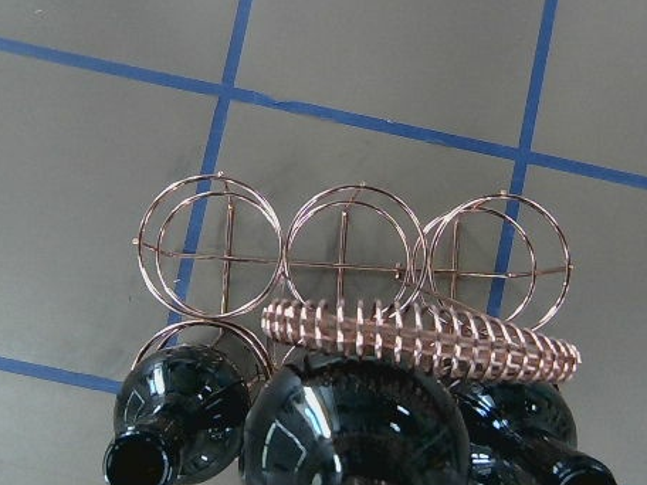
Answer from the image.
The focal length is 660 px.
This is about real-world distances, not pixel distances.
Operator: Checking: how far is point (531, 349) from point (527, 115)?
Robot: 0.348 metres
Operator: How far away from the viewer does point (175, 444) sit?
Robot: 0.254 metres
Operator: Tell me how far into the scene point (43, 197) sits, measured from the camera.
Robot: 0.503 metres
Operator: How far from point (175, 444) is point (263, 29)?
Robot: 0.362 metres
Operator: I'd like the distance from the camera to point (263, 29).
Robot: 0.520 metres
